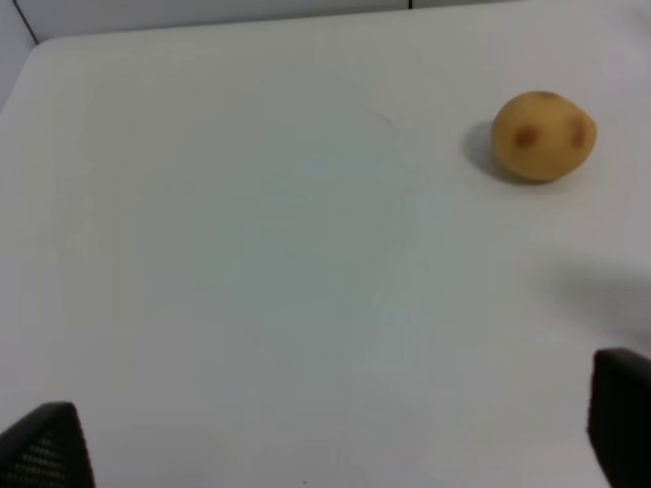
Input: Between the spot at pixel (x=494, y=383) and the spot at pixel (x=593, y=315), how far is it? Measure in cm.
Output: It comes to 8.6 cm.
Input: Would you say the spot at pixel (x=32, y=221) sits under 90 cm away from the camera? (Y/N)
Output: Y
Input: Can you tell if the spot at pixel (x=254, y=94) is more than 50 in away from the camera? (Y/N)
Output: N
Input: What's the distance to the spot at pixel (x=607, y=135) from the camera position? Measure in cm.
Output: Approximately 51.7 cm.
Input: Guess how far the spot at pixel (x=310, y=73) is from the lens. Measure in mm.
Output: I'd estimate 601 mm.
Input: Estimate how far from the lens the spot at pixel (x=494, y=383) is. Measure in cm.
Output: Around 38.0 cm.
